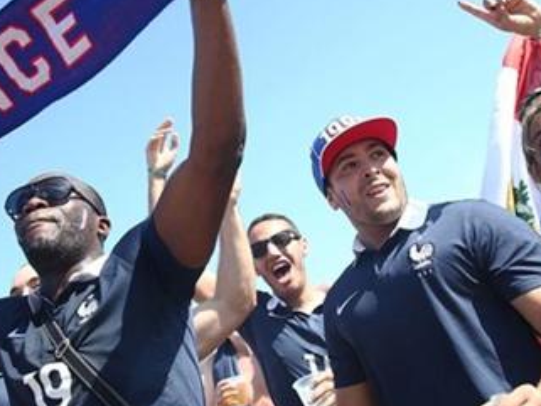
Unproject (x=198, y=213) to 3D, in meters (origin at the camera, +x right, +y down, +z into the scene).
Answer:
(-0.24, 0.03, 2.52)

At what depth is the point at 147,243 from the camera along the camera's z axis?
2697 millimetres

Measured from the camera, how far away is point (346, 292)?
9.89 ft

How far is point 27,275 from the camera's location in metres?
4.80

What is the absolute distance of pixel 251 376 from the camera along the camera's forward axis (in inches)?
244

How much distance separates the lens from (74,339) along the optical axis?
262cm

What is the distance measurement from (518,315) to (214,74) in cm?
137

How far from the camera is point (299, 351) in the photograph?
15.1 feet

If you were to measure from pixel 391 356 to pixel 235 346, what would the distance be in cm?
373

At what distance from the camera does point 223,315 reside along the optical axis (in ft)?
12.9

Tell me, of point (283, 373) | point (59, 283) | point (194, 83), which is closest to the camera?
point (194, 83)

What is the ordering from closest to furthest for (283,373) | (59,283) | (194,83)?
1. (194,83)
2. (59,283)
3. (283,373)

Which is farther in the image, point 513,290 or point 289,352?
point 289,352

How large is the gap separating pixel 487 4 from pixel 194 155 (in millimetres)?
1637

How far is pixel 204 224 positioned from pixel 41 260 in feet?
2.67

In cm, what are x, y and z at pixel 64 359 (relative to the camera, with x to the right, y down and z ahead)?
(-71, 54, 257)

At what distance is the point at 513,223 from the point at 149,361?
1380mm

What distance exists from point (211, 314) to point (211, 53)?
71.8 inches

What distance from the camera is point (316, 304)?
4978 millimetres

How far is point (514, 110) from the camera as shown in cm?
567

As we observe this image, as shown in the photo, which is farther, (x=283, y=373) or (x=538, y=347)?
(x=283, y=373)

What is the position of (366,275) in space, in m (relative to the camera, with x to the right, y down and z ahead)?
(0.37, 0.28, 2.95)

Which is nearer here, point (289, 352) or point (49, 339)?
point (49, 339)
